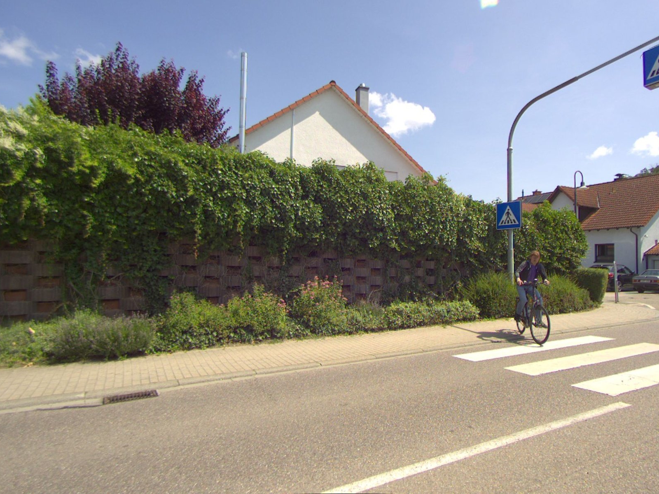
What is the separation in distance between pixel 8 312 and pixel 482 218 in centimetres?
1087

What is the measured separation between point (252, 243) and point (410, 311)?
12.4ft

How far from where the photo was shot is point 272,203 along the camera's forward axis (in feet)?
27.7

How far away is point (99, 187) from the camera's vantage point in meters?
6.96

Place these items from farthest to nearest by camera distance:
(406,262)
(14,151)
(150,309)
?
(406,262) > (150,309) > (14,151)

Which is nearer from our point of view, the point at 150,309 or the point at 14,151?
the point at 14,151

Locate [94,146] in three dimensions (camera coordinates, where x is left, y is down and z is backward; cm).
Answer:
(384, -157, -682)

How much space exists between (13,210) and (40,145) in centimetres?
104

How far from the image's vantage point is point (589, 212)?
3077cm

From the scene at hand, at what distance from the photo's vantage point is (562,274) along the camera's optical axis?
13.8 metres

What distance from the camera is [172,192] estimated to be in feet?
24.2

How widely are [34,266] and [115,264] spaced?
1.17 meters

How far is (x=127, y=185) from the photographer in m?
7.09

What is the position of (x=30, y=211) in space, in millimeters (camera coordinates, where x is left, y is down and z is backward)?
(4696, -536, -6603)

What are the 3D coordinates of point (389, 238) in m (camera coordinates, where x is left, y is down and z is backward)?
(-1.47, -0.21, -9.94)

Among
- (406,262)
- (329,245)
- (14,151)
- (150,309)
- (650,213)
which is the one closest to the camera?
(14,151)

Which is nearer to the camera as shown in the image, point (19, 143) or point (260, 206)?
point (19, 143)

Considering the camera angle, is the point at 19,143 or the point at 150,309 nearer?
the point at 19,143

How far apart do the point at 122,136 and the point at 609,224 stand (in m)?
32.0

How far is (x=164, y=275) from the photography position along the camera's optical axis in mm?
7905

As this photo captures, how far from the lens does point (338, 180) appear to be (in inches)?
360

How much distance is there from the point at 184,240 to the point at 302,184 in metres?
2.69

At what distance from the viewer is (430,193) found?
1035 cm
